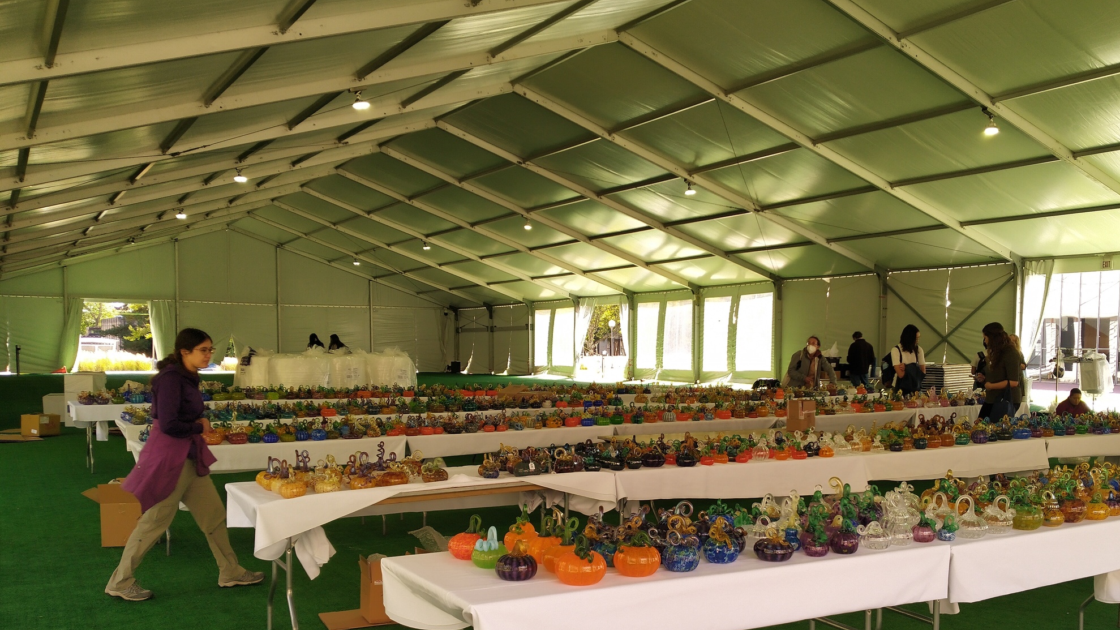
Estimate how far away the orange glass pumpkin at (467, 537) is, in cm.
303.9
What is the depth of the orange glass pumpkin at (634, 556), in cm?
279.5
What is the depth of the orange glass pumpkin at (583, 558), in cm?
269.5
